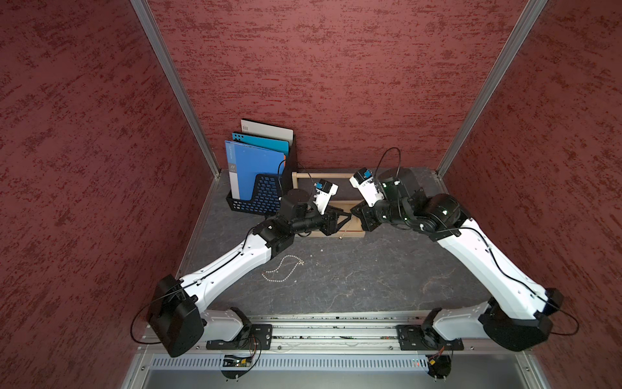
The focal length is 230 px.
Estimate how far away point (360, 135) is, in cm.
109.1
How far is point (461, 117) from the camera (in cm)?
102.9
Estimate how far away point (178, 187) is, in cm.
93.6
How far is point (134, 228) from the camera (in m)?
0.71
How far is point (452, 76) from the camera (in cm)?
88.8
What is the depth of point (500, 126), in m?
0.87
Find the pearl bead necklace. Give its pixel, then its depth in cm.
(300, 262), 91.5 cm
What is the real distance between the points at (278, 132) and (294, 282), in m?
0.60
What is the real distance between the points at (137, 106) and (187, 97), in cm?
25.3
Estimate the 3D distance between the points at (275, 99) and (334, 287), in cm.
77.2
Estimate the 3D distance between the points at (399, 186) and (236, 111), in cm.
81.6
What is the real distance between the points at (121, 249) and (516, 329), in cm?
94.7
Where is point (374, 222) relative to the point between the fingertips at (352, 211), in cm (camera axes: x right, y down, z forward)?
4.2, 2.1, -9.1
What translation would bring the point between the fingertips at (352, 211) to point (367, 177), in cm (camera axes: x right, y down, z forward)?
2.0, -8.9, -10.7
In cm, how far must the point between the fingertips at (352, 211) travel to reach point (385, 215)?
14.7
